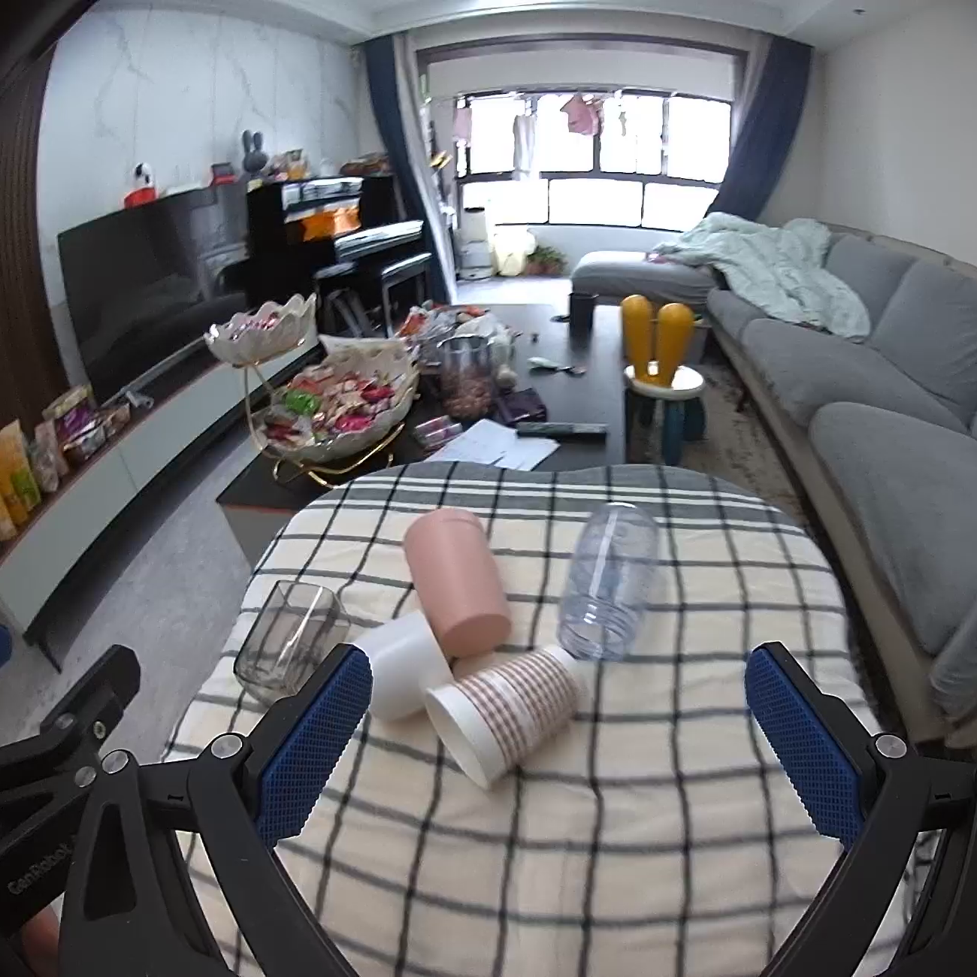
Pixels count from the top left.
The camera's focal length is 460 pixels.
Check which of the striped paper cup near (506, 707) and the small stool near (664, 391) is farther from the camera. The small stool is the more distant one.
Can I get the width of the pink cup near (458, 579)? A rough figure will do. 7cm
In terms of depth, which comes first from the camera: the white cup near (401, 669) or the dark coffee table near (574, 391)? the white cup
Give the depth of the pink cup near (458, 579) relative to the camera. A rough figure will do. 33cm from the camera.
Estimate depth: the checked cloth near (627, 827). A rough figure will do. Its depth is about 24cm.
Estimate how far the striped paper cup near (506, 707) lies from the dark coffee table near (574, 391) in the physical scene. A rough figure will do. It comes to 78cm.
